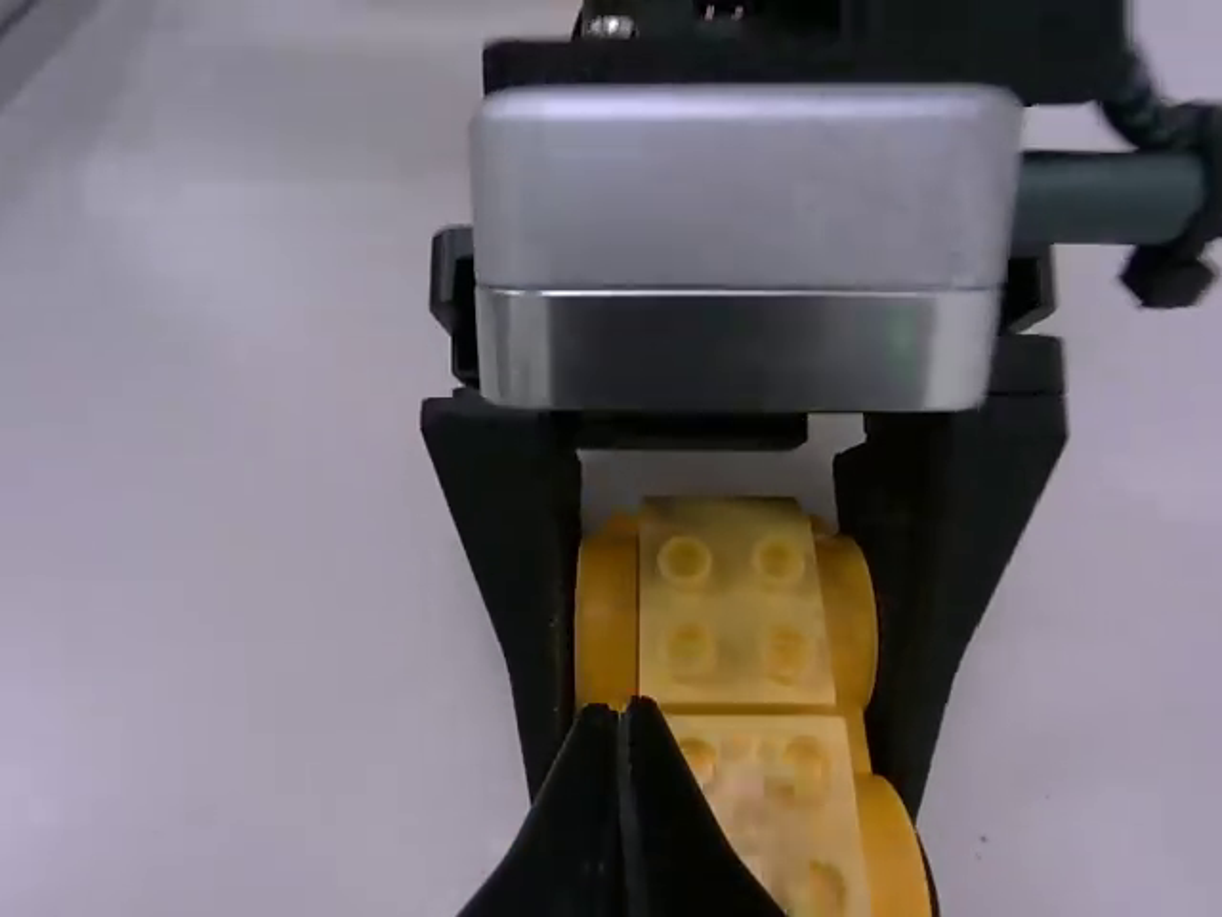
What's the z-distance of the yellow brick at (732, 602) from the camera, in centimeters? 12.5 cm, roughly.
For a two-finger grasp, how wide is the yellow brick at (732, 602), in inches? I'd estimate 1.2 in.
